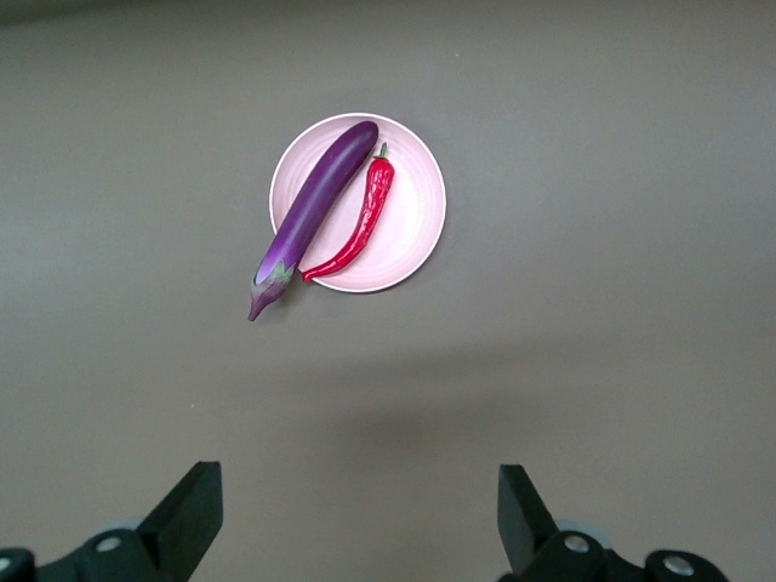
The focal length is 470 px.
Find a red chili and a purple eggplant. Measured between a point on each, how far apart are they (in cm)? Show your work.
Red chili: at (381, 170), depth ≈ 51.4 cm
Purple eggplant: at (348, 152), depth ≈ 50.0 cm
Difference across the image ≈ 3.8 cm
Depth difference = 51.4 − 50.0 = 1.4 cm
Total distance = √(difference across the image² + depth difference²) = √(3.8² + 1.4²) = 4.0 cm
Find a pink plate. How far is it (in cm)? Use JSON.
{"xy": [408, 230], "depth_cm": 53.8}
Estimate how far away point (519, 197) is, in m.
0.534
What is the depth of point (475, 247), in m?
0.542
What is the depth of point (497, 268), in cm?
54.2
